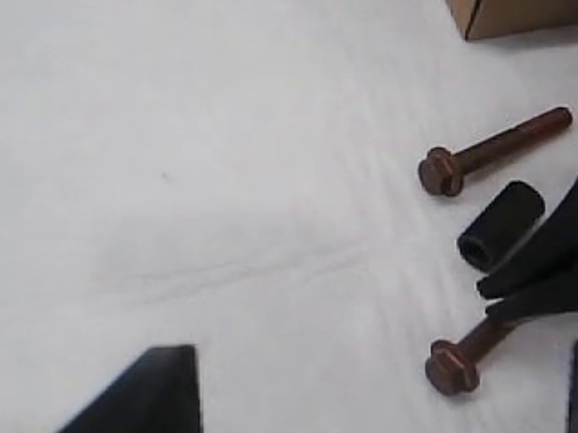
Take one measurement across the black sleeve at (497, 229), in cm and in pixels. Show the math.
True size ≈ 3.8 cm
Endpoints: (466, 261), (535, 191)
Size in the image = √((535 − 466)² + (261 − 191)²) = 98 px
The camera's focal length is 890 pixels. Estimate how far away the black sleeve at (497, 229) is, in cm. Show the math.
Depth = focal length × true size ÷ size in the image = 890 × 3.8 ÷ 98 = 34.5 cm
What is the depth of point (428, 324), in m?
0.318
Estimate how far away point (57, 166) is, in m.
0.331
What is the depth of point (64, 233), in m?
0.317
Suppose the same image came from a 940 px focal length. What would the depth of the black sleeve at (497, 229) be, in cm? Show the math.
Depth = focal length × true size ÷ size in the image = 940 × 3.8 ÷ 98 = 36.4 cm
